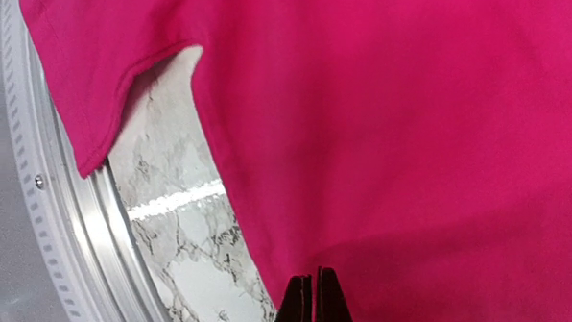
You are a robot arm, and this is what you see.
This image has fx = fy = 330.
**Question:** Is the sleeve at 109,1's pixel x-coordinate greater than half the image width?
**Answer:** no

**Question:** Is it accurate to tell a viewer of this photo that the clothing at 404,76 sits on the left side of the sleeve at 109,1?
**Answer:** no

